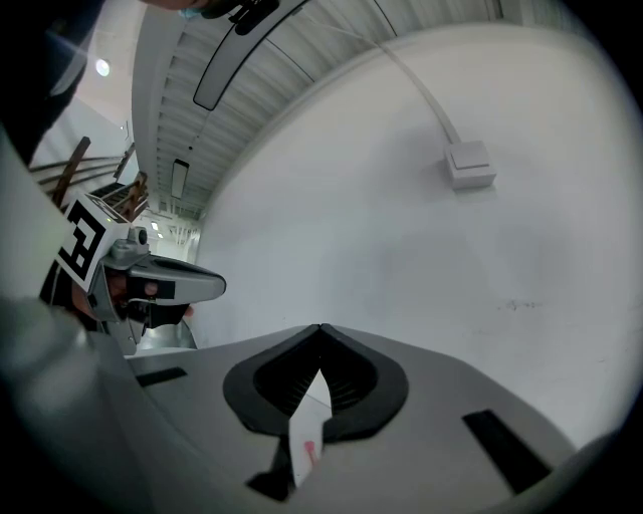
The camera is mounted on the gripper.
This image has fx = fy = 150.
How far into the scene is the spot at (191, 340), counting from the camera? Answer in centimetres. Digits only.
164.3
nearer the camera? the spot at (408, 172) or the spot at (374, 152)
spot at (408, 172)
Check which of the spot at (438, 262) and the spot at (368, 227) is farther from the camera.
spot at (368, 227)
